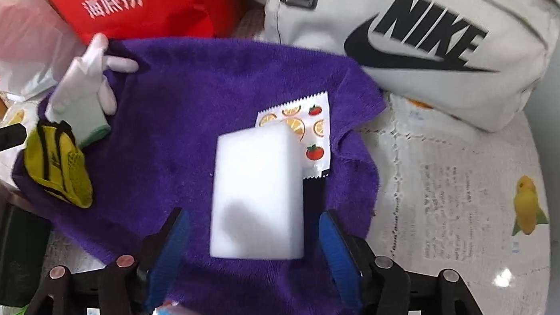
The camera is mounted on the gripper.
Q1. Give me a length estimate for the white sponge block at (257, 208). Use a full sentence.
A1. End to end, the white sponge block at (257, 208) spans about 0.077 meters.

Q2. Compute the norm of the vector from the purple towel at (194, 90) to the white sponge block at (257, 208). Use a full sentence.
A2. The Euclidean distance from the purple towel at (194, 90) to the white sponge block at (257, 208) measures 0.144 meters.

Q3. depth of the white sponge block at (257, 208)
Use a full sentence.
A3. The picture puts the white sponge block at (257, 208) at a depth of 0.133 meters.

